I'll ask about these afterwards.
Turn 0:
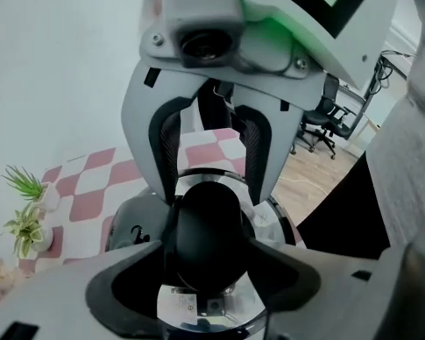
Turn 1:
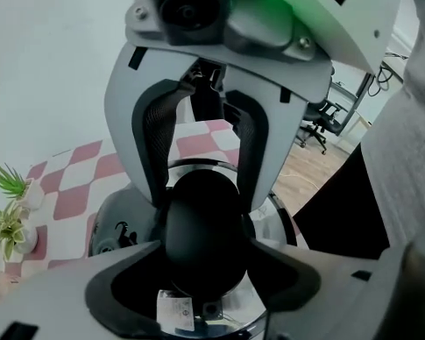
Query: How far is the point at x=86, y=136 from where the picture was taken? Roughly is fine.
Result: 0.33 meters
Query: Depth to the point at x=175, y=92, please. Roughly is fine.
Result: 0.06 meters
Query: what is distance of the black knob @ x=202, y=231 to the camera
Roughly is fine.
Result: 0.08 meters
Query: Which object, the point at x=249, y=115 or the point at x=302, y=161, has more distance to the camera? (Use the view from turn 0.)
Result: the point at x=302, y=161
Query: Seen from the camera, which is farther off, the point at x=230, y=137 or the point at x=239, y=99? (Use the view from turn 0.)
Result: the point at x=230, y=137
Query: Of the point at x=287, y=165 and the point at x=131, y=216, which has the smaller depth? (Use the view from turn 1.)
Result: the point at x=131, y=216
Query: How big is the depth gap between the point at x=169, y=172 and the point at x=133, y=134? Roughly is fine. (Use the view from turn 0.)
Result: 0.02 meters
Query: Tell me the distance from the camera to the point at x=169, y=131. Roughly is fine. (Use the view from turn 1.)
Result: 0.10 meters
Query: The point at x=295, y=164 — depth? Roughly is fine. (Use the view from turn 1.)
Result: 1.42 meters
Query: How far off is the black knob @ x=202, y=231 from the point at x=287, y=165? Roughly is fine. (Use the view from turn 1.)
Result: 1.56 meters
